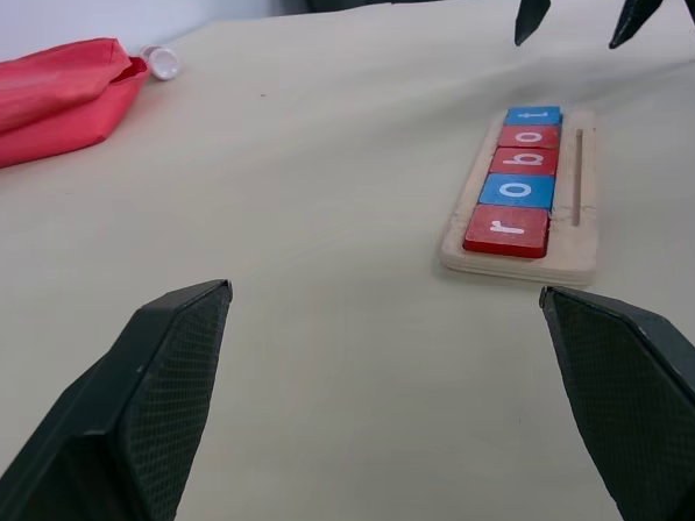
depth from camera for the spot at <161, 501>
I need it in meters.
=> The range from the camera to the spot at <161, 501> is 0.065 m.
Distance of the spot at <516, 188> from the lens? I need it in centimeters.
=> The camera sees the spot at <516, 188> at a depth of 20.9 cm.
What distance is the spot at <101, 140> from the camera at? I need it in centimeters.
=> In this image, the depth of the spot at <101, 140> is roughly 42.9 cm.
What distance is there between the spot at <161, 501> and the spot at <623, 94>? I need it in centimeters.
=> The segment joining the spot at <161, 501> and the spot at <623, 94> has a length of 34.2 cm.
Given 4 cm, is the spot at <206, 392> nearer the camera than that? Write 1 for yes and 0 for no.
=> 0
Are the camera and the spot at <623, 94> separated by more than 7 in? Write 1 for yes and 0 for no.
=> 1
